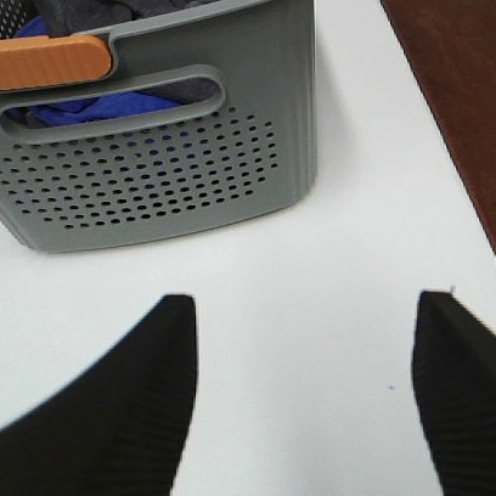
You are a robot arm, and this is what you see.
**Are the gripper and the orange handle at pixel x=39, y=61 aligned to within 5 cm? Format: JSON**
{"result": false}

**Are the gripper and the grey perforated basket at pixel x=227, y=158 aligned to within 3 cm? Format: JSON**
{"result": false}

**If we only count the gripper's forward direction, how far is the orange handle at pixel x=39, y=61 from the fingertips? Answer in cm. Format: JSON**
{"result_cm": 19.0}

**Along the approach vector, what's the offset from the TCP to the grey perforated basket at pixel x=227, y=158? Answer in cm. Format: JSON**
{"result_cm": 26.3}

